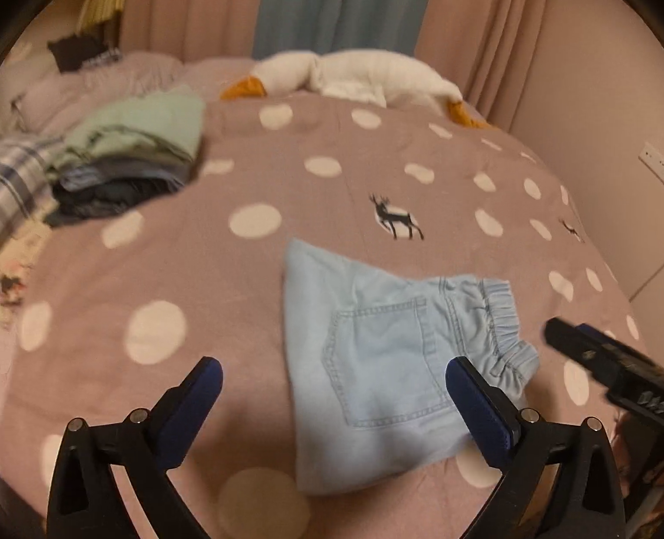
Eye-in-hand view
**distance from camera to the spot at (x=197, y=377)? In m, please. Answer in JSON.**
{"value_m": 0.088}

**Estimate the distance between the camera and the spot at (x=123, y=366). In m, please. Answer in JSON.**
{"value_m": 0.179}

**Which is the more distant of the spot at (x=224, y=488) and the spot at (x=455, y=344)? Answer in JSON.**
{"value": "spot at (x=455, y=344)"}

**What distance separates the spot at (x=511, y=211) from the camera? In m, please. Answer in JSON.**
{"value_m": 0.498}

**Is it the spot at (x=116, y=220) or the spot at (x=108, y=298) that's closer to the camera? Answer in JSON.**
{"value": "spot at (x=108, y=298)"}

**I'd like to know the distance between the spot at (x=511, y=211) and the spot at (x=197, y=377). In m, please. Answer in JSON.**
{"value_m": 0.638}

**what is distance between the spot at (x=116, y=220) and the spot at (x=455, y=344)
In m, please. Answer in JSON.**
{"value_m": 0.462}

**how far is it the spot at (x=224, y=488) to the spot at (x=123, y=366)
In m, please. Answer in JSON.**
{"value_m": 0.140}

